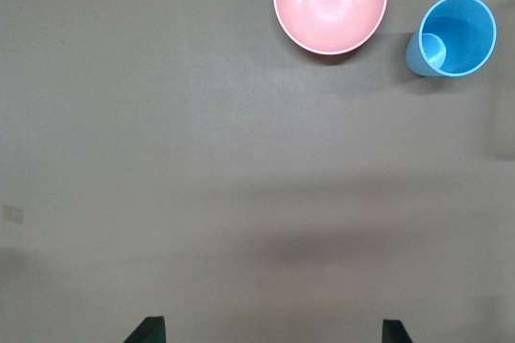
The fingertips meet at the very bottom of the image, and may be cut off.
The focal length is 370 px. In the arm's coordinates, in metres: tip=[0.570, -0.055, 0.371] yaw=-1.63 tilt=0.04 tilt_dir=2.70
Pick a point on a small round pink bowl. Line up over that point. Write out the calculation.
Small round pink bowl: at (329, 6)
Spot straight below the gripper: (295, 195)
Gap right in the picture ≈ 0.049 m
Gap up in the picture ≈ 0.249 m
Picture right, in the arm's axes = (cos(yaw), sin(yaw)) = (cos(-1.63), sin(-1.63)) = (-0.059, -0.998)
Picture up, in the arm's axes = (-sin(yaw), cos(yaw)) = (0.998, -0.059)
Move = gap right × picture right + gap up × picture up = 0.049 × (-0.059, -0.998) + 0.249 × (0.998, -0.059) = (0.246, -0.064) m
Target = tip + move = (0.570, -0.055) + (0.246, -0.064) = (0.816, -0.119) m
Distance to move = √(0.246² + (-0.064)²) = 0.254 m
Lined up to begin with (within 0.02 m)? 0.254 ≥ 0.02, so no
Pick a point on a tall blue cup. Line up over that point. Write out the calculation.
Tall blue cup: at (452, 37)
Spot straight below the gripper: (295, 195)
Gap right in the picture ≈ 0.203 m
Gap up in the picture ≈ 0.204 m
Picture right, in the arm's axes = (cos(yaw), sin(yaw)) = (cos(-1.63), sin(-1.63)) = (-0.059, -0.998)
Picture up, in the arm's axes = (-sin(yaw), cos(yaw)) = (0.998, -0.059)
Move = gap right × picture right + gap up × picture up = 0.203 × (-0.059, -0.998) + 0.204 × (0.998, -0.059) = (0.192, -0.215) m
Target = tip + move = (0.570, -0.055) + (0.192, -0.215) = (0.762, -0.270) m
Distance to move = √(0.192² + (-0.215)²) = 0.288 m
Lined up to begin with (within 0.02 m)? 0.288 ≥ 0.02, so no
